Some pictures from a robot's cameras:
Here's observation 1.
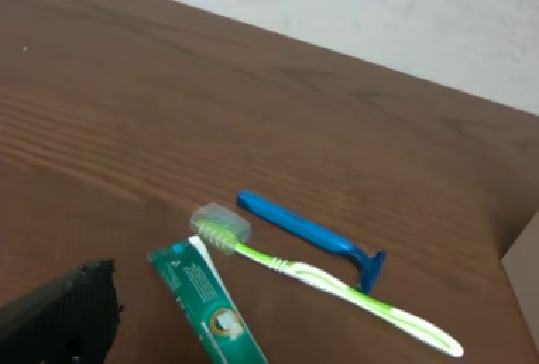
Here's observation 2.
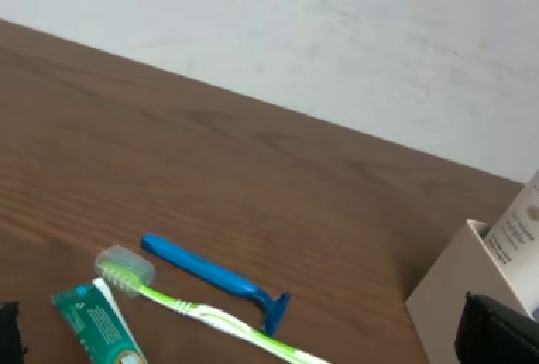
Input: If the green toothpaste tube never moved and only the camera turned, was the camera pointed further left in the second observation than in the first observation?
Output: no
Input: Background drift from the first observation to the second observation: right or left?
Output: left
